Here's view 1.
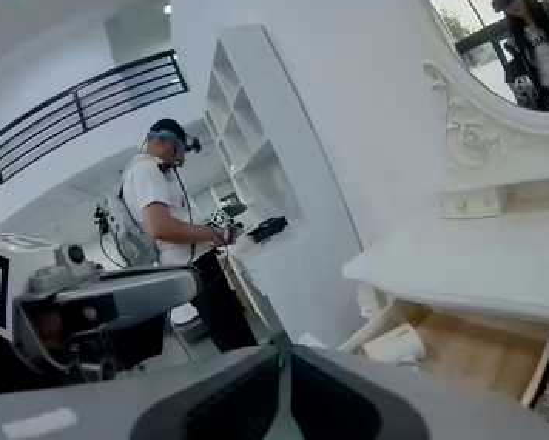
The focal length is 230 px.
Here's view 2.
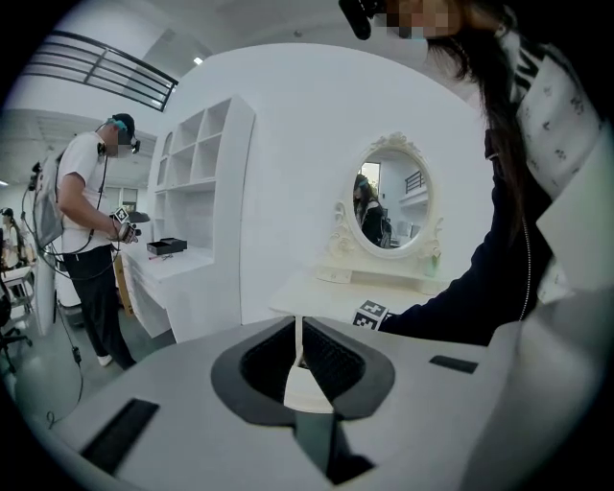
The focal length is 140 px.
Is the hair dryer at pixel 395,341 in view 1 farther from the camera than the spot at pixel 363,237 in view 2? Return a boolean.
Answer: False
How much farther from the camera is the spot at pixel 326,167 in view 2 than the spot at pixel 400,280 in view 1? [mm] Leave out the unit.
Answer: 337
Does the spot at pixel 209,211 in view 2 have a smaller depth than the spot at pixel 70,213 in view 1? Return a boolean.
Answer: True
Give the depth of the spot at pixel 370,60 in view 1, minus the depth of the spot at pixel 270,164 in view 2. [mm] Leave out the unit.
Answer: -232
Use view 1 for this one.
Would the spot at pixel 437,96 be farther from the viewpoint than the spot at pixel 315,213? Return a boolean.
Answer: False
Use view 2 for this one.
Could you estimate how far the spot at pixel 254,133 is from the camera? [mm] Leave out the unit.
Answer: 886
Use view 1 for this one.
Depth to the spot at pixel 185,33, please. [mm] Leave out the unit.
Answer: 2059
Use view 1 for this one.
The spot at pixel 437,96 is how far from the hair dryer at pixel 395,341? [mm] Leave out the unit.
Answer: 622
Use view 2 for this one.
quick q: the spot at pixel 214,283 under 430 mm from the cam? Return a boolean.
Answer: False
